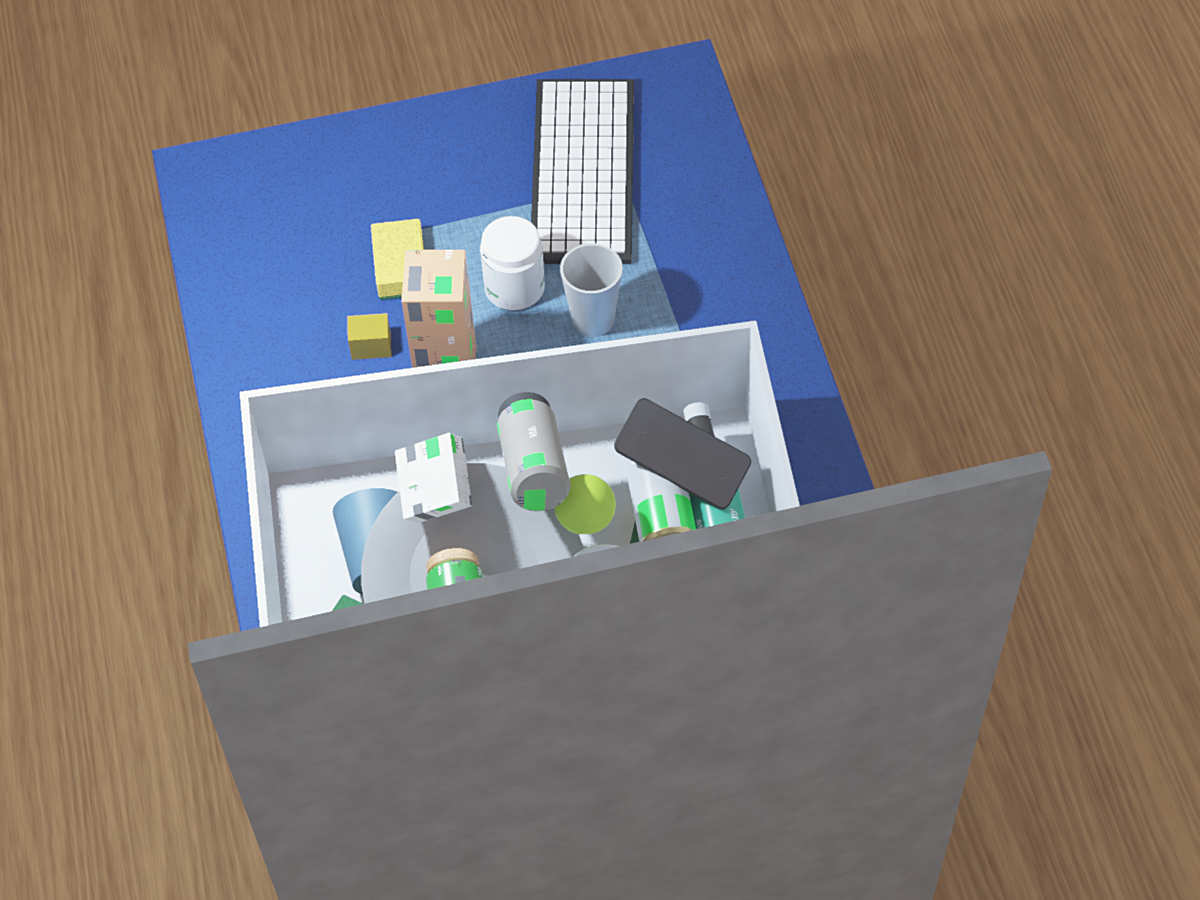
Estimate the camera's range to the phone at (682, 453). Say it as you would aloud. Two hundred sixty-five centimetres.
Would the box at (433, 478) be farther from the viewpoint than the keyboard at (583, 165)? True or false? False.
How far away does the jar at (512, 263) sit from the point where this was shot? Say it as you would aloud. Two hundred eighty-two centimetres.
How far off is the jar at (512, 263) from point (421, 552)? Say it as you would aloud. Forty centimetres.
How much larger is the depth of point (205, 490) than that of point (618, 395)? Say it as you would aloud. Eighty-nine centimetres.
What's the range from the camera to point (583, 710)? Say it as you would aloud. Two hundred twenty-seven centimetres.
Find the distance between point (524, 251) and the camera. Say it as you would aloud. Two hundred eighty-two centimetres.
